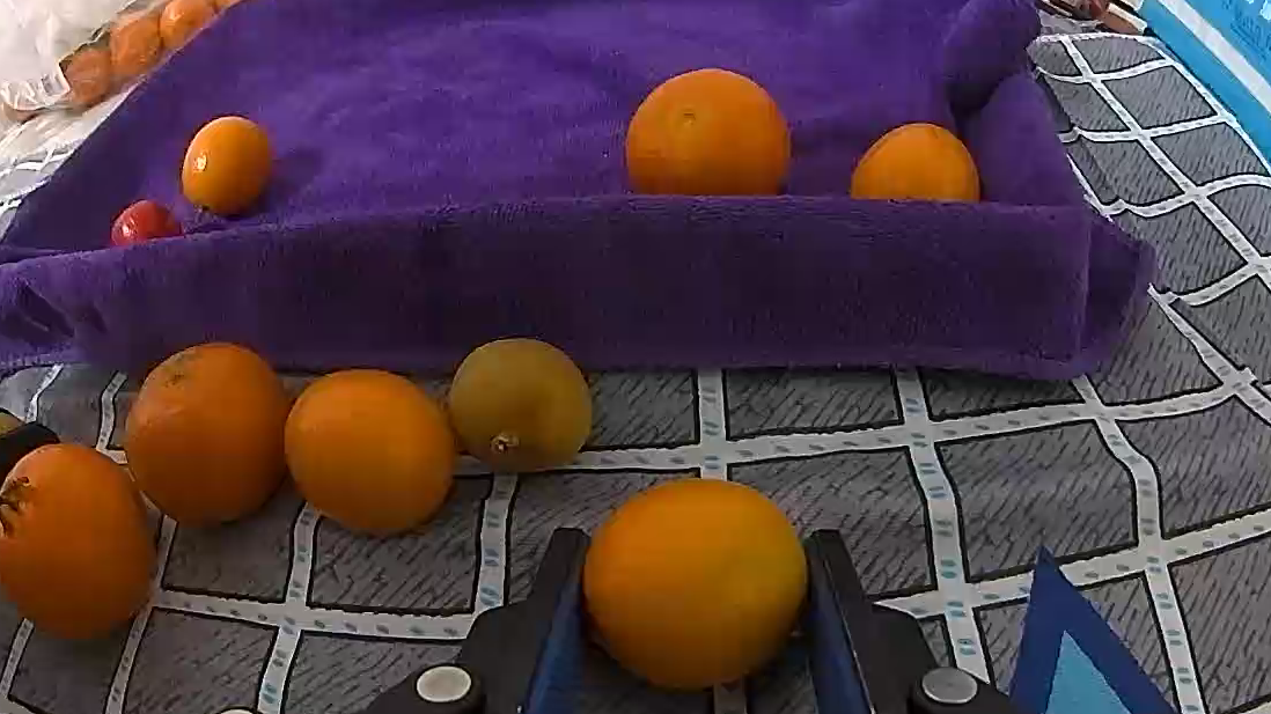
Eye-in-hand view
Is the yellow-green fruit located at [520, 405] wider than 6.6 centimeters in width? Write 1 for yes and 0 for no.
0
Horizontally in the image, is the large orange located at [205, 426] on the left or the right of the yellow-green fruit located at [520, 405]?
left
